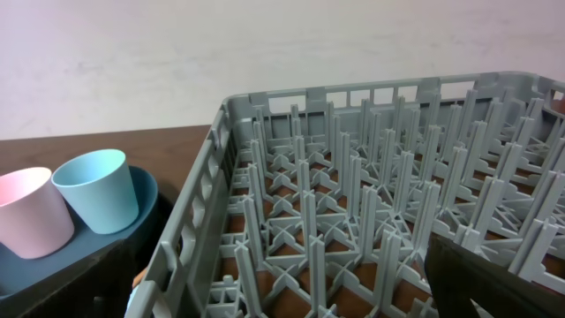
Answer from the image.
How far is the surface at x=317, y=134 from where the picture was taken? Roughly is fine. 48 cm
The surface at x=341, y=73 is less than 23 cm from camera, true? no
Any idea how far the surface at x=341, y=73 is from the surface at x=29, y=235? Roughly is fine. 51 cm
